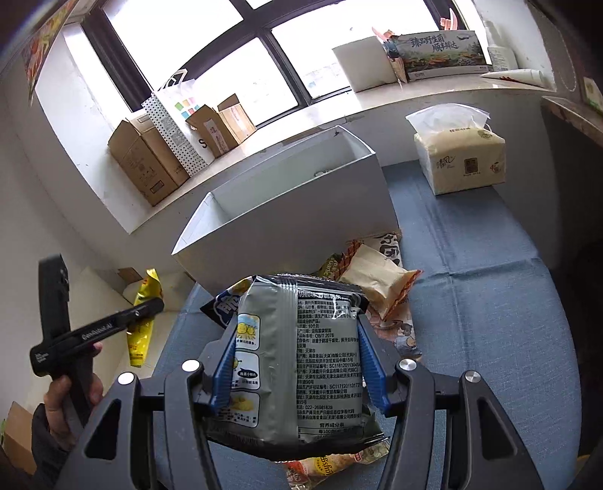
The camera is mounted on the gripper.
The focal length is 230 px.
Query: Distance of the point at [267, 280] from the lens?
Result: 109 mm.
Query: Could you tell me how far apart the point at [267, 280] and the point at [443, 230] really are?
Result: 252 mm.
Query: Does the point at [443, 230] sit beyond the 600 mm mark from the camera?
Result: No.
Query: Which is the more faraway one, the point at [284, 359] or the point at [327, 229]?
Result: The point at [327, 229].
